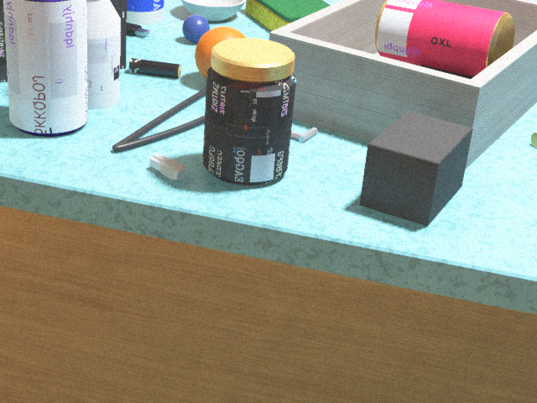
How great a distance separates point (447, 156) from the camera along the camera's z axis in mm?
713

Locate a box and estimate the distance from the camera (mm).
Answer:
(415, 167), 706 mm

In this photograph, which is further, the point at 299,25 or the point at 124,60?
the point at 124,60

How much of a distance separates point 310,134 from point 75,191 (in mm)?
222

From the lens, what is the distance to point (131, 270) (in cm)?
187.1

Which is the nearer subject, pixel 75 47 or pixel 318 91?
pixel 75 47

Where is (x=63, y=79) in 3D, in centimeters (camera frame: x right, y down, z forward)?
(-16.8, -10.0, 78.7)

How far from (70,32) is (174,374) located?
3.044 feet

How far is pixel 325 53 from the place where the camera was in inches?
33.18

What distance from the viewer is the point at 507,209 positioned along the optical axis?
75.6cm

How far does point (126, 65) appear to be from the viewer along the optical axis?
975 millimetres

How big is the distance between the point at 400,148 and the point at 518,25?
39.6 centimetres

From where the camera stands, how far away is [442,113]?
0.81m

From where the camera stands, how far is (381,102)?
83.1cm

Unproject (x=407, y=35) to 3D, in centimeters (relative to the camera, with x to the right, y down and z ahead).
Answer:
(13.4, -16.0, 92.8)

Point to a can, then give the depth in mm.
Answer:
(443, 34), 910 mm

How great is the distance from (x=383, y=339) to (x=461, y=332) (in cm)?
15.3

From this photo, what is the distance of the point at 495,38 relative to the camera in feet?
2.92

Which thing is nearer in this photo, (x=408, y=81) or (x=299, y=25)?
(x=408, y=81)
